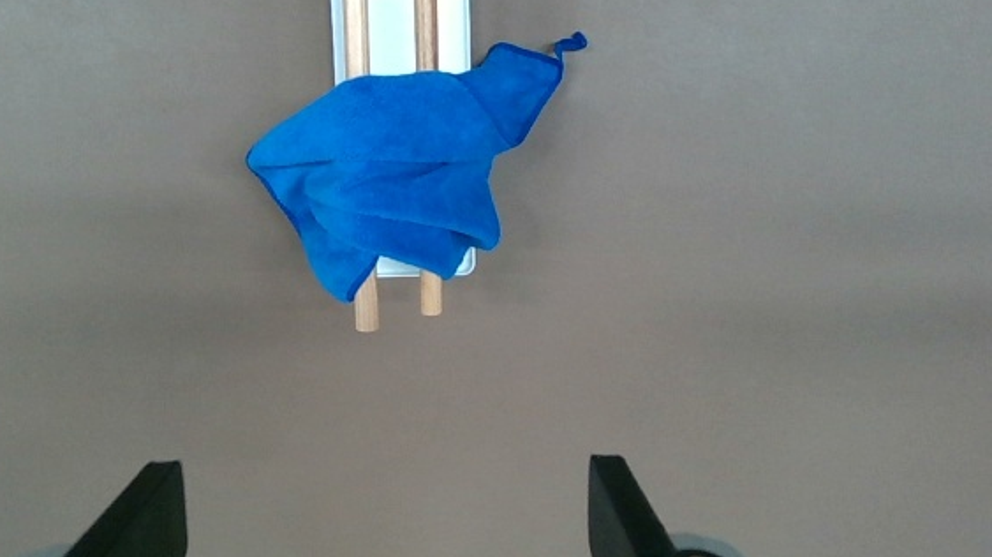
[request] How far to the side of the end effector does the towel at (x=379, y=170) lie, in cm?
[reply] left: 2.3
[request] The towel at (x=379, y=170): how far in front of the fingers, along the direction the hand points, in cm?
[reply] 25.4
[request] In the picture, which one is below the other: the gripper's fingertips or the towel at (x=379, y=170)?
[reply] the gripper's fingertips
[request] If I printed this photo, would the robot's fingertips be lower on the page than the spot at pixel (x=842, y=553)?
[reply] no
